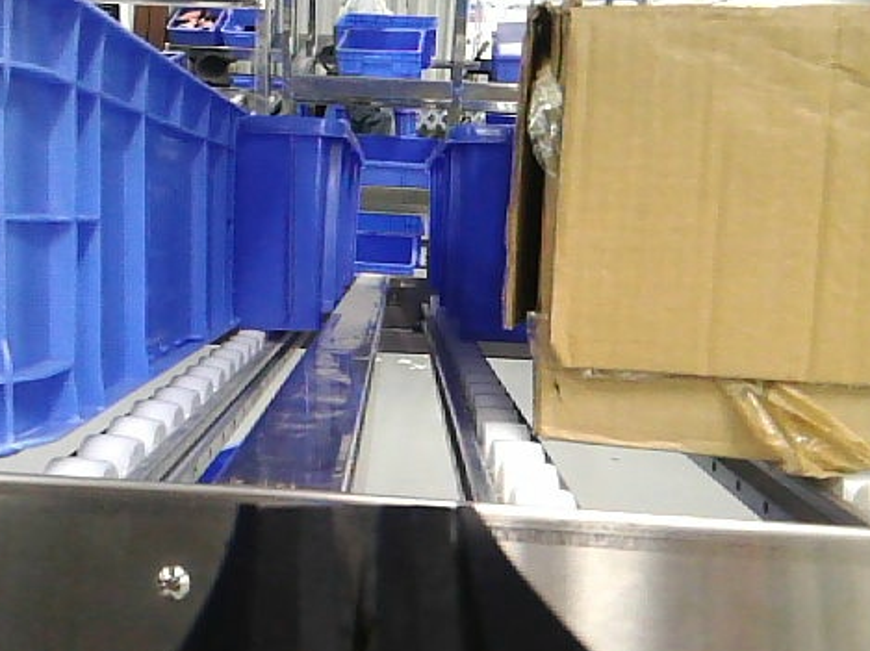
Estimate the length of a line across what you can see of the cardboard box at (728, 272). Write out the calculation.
Actual size: about 19.4 cm
Opposite edges: (728, 10), (728, 455)
Size in the image = 455 - 10 = 445 px
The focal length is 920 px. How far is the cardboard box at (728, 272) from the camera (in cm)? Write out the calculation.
Distance = focal length * actual size / size in the image = 920 * 19.4 / 445 = 40.1 cm
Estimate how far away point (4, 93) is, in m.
0.306
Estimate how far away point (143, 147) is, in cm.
43.1
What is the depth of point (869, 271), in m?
0.396
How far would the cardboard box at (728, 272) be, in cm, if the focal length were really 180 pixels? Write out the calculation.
Distance = focal length * actual size / size in the image = 180 * 19.4 / 445 = 7.8 cm
